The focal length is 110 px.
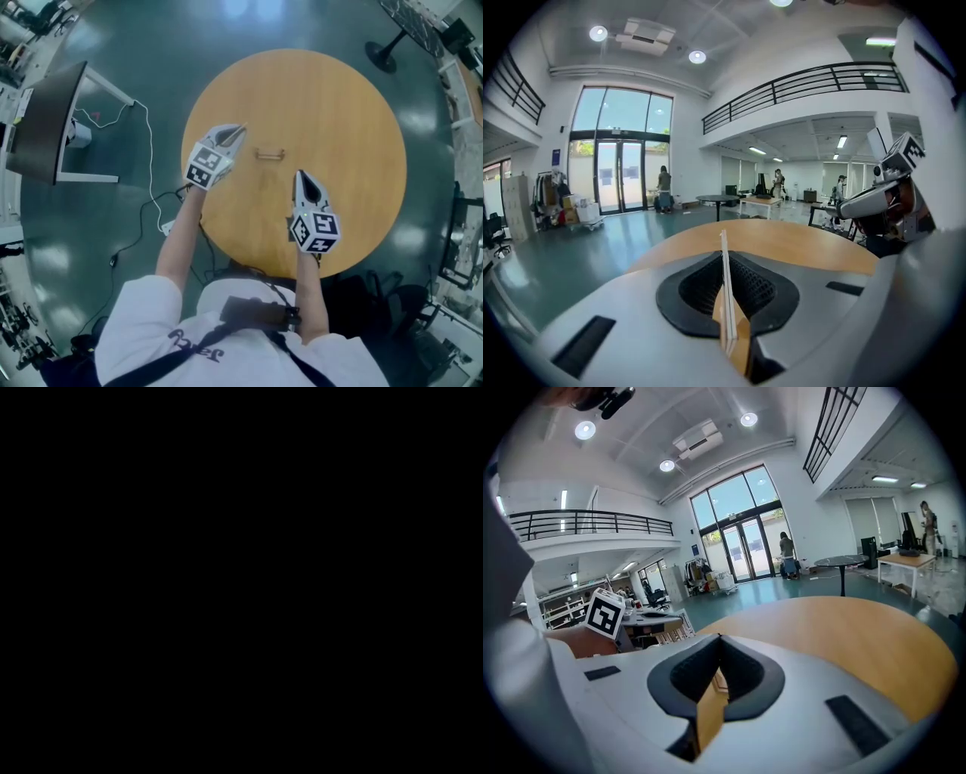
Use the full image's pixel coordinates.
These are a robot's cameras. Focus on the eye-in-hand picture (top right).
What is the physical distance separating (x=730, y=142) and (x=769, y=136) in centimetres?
163.3

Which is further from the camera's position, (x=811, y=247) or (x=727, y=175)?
(x=727, y=175)

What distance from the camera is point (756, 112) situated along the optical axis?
2.39 m

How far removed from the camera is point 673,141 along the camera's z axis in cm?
365.2

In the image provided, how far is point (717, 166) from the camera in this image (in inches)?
201.29

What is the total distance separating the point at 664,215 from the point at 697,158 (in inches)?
98.12

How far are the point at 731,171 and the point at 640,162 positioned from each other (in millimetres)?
4064

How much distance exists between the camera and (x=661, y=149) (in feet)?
11.93

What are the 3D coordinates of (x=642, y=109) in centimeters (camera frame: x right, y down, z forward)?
(-275.5, -301.7, 286.5)

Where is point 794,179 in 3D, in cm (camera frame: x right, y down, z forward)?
(423.5, -101.4, 605.3)

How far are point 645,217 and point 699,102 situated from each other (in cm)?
483.6

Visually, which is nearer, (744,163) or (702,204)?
(702,204)

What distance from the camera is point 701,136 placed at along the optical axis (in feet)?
13.85

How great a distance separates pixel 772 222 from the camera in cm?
70.4

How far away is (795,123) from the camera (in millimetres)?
2373

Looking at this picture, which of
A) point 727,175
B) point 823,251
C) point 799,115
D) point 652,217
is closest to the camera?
point 823,251

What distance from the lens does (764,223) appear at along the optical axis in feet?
2.24
